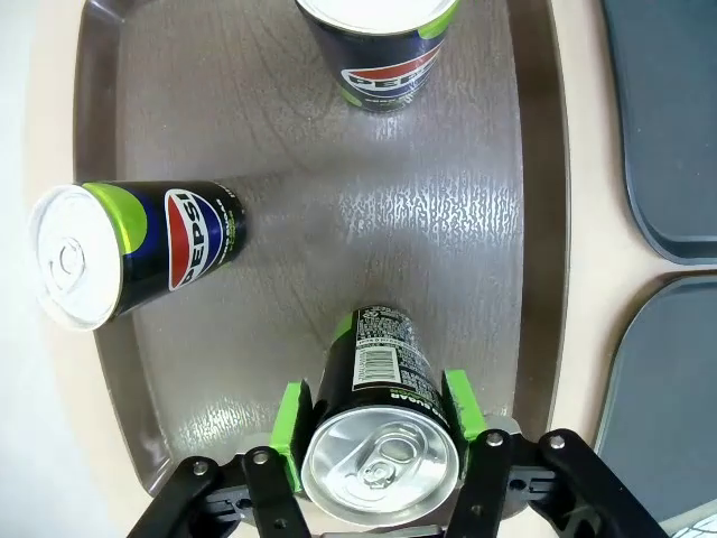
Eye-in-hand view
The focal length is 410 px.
<question>What's the depth of the Pepsi can at (375, 359) in this frame? [cm] Format: JSON</question>
<answer>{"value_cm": 15.5}</answer>
<question>Range to the surface at (30, 410)? [cm] Format: JSON</question>
<answer>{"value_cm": 28.7}</answer>
<question>What is the distance between the camera and the surface at (566, 460)? [cm] Format: JSON</question>
<answer>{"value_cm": 10.0}</answer>
<question>How far away from the viewer does the surface at (453, 177) sit? [cm] Format: JSON</question>
<answer>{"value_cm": 21.5}</answer>
<question>Which one is closer to the lens, the surface at (444, 81) or the surface at (146, 309), in this image? Format: JSON</question>
<answer>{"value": "surface at (444, 81)"}</answer>
